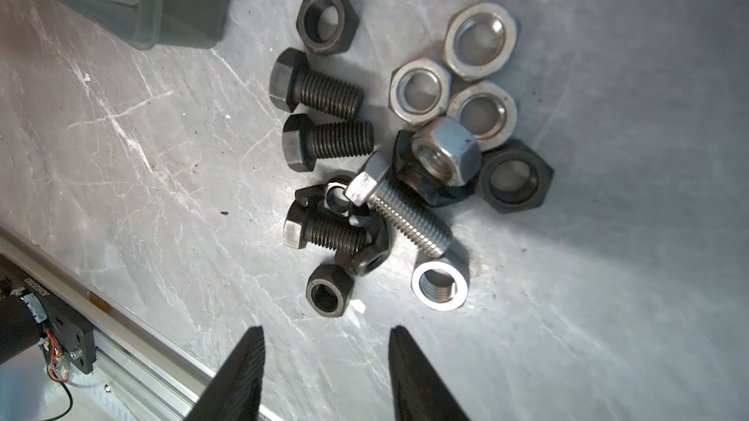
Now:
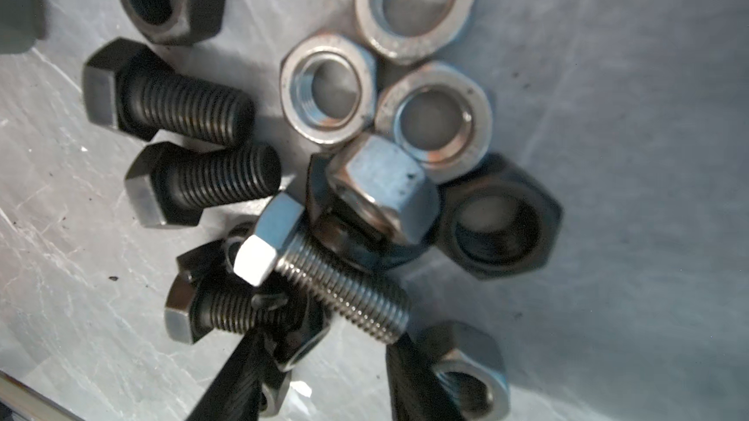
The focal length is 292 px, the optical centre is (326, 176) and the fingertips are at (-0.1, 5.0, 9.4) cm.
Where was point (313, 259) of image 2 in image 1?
[393, 195]
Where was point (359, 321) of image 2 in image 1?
[416, 240]
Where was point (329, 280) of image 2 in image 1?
[402, 209]
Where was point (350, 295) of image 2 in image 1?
[414, 220]
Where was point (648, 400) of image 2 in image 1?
[606, 315]
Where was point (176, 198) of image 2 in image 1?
[310, 148]
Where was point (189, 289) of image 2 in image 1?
[302, 211]
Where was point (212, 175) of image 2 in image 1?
[336, 136]
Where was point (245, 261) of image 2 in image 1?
[355, 187]
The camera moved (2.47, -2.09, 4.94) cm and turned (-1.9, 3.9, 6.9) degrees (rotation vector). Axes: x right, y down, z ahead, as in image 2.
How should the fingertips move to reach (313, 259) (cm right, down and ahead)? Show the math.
In image 1: (393, 195)
Lens distortion: small
Corrected for the turn = (393, 195) rotated by (1.9, -3.9, -6.9) degrees = (374, 178)
Parallax in y = 178 - 259 = -81 px
Pixels from centre = 178 - 176 = 2 px
Depth = (focal length * move down - pixels from centre * move ahead) / parallax = (292 * (-2.09) - 2 * 4.94) / (-81) = (-610.28 - 9.88) / (-81) = -620.16 / (-81) = 7.7 cm
Right of the camera ~ -0.3 cm
Down from the camera ~ 2.0 cm
Offset = (right, down, depth) - fingertips = (-0.3, 2.0, 7.7) - (-0.1, 5.0, 9.4) = (-0.2, -3.0, -1.7) cm
Would the fingertips close on that exact spot? no
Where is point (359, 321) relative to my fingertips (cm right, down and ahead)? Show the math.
In image 1: (416, 240)
Lens distortion: small
Corrected for the turn = (416, 240) rotated by (1.9, -3.9, -6.9) degrees = (400, 219)
Parallax in y = 219 - 321 = -102 px
Pixels from centre = 219 - 176 = 43 px
Depth = (focal length * move down - pixels from centre * move ahead) / parallax = (292 * (-2.09) - 43 * 4.94) / (-102) = (-610.28 - 212.42) / (-102) = -822.7 / (-102) = 8.1 cm
Right of the camera ~ 0.9 cm
Down from the camera ~ 3.8 cm
Offset = (right, down, depth) - fingertips = (0.9, 3.8, 8.1) - (-0.1, 5.0, 9.4) = (1.0, -1.2, -1.3) cm
Would the fingertips close on that exact spot? maybe
